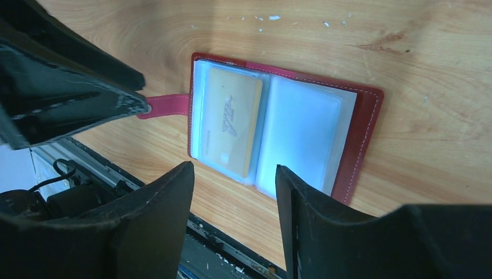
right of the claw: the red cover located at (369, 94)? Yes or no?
Yes

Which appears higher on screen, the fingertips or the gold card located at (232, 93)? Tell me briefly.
The gold card located at (232, 93) is higher in the 2D image.

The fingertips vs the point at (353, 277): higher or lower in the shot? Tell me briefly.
In the shot, the fingertips appear higher than the point at (353, 277).

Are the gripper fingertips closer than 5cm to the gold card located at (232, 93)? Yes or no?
No

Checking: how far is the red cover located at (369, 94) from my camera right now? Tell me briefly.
The camera is 15cm from the red cover located at (369, 94).

